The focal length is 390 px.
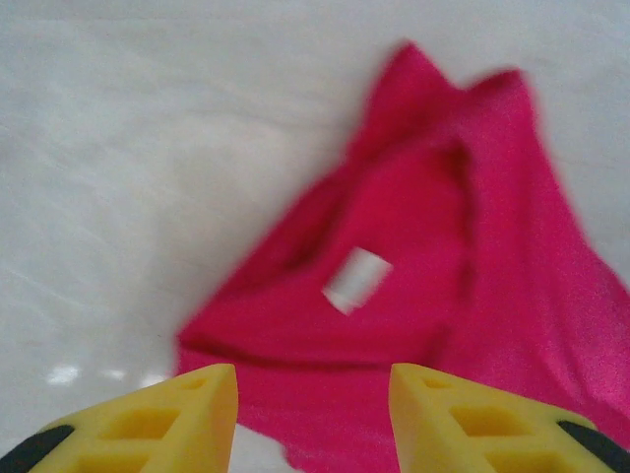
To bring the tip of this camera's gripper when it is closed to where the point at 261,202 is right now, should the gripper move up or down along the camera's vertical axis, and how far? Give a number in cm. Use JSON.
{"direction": "up", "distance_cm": 5.4}

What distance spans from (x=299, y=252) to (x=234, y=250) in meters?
0.037

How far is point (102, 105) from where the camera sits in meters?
0.179

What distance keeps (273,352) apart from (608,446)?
15.1cm

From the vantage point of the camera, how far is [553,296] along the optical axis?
237 mm

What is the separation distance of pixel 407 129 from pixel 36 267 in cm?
19.7

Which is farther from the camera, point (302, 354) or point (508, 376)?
point (508, 376)

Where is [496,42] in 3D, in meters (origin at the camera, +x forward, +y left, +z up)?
(0.226, -0.110, 0.115)

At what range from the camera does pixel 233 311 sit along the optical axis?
0.187 meters

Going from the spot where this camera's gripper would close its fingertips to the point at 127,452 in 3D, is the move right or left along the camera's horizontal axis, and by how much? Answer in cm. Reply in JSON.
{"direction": "left", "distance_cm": 2.8}

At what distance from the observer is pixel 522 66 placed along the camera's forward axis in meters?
0.233

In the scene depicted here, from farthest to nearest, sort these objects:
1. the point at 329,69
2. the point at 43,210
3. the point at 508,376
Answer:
the point at 508,376, the point at 329,69, the point at 43,210

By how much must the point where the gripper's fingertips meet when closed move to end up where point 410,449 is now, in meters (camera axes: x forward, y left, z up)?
(-0.016, -0.019, -0.007)

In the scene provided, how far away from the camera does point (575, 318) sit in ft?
0.807

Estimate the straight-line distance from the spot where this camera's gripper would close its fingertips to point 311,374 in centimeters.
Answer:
11.4

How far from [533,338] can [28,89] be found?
0.988 feet

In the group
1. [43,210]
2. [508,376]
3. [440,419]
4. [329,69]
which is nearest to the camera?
[440,419]

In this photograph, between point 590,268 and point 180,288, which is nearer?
point 180,288

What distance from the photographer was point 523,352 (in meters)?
0.236

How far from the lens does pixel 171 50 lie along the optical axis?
183 millimetres

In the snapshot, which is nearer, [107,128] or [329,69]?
[107,128]

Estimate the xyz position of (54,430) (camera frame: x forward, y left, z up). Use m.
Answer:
(0.063, 0.042, -0.031)

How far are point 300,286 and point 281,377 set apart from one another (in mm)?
50

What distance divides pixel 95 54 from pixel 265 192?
100 millimetres

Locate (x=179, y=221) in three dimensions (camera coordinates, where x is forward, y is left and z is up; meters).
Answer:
(0.197, 0.066, 0.008)

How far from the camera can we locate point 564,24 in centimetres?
23.5

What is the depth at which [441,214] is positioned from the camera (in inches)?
8.09
